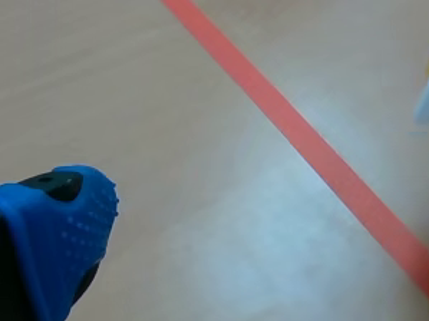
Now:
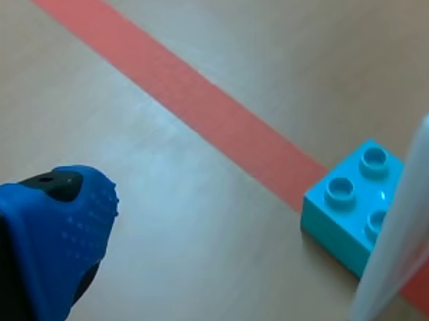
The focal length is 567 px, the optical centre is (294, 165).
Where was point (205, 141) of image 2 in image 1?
[369, 231]
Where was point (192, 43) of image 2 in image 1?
[370, 169]
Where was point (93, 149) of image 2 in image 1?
[306, 225]
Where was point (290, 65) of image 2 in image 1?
[428, 192]
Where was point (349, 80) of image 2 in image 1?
out of view
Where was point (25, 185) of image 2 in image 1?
on the gripper
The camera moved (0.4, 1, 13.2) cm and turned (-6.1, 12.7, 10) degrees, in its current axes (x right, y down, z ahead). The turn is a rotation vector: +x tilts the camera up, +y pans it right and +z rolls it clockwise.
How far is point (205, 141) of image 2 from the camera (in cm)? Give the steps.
Match in image 1: (369, 231)
Lens distortion: small
Corrected for the turn = (369, 231) rotated by (6.1, -12.7, -10) degrees = (248, 167)
Shift in x = 248 - 205 = 43 px
Pixels from centre = 248 - 294 = -46 px
Depth = (focal length * move right - pixels from centre * move ahead) / shift = (567 * 0.4 - (-46) * 13.2) / 43 = (226.8 - (-607.2)) / 43 = 834 / 43 = 19.4 cm
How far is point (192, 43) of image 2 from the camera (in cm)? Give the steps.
Match in image 1: (370, 169)
Lens distortion: small
Corrected for the turn = (370, 169) rotated by (6.1, -12.7, -10) degrees = (239, 106)
Shift in y = 106 - 43 = 63 px
Pixels from centre = 106 - 165 = -59 px
Depth = (focal length * move down - pixels from centre * move ahead) / shift = (567 * 1 - (-59) * 13.2) / 63 = (567 - (-778.8)) / 63 = 1345.8 / 63 = 21.4 cm
